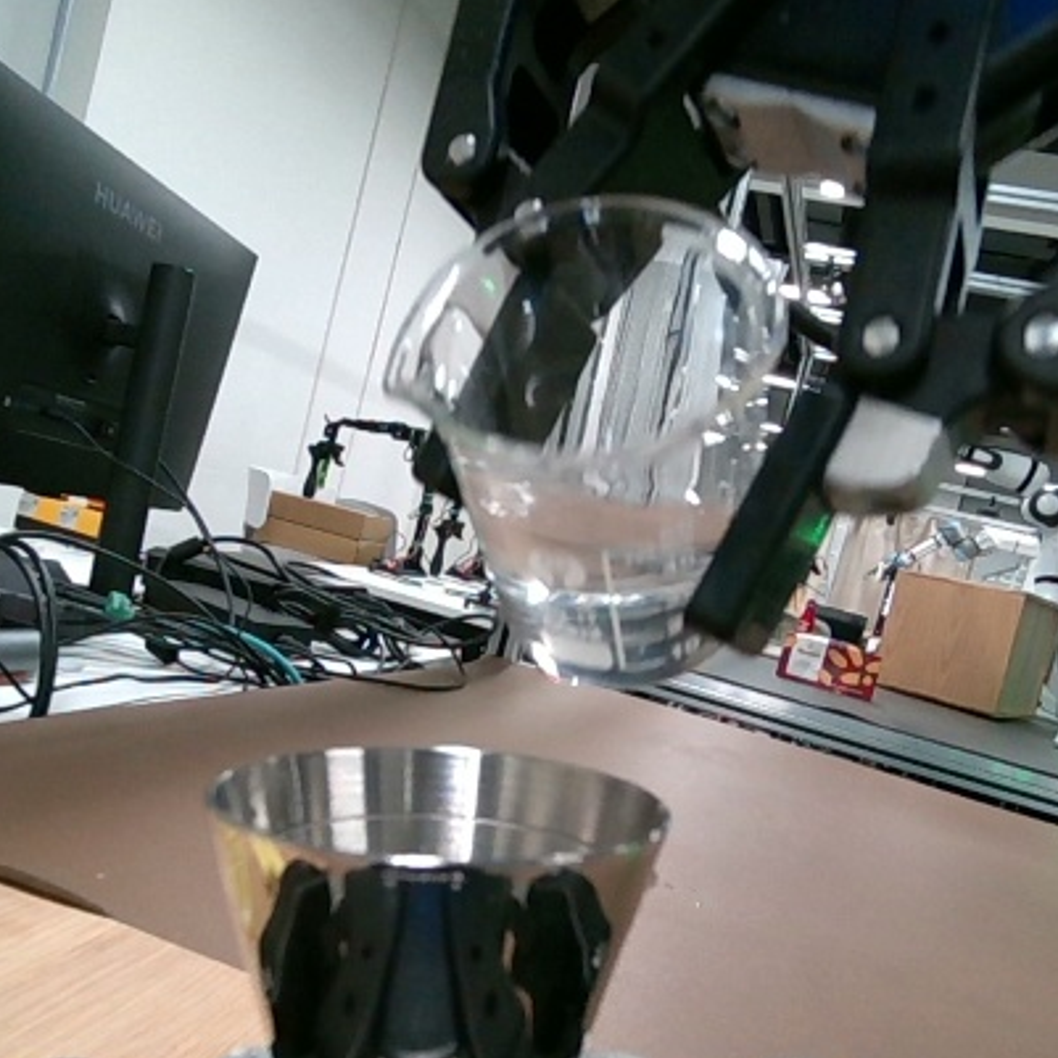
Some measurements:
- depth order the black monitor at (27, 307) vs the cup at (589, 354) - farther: the black monitor
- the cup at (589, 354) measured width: 2.5 inches
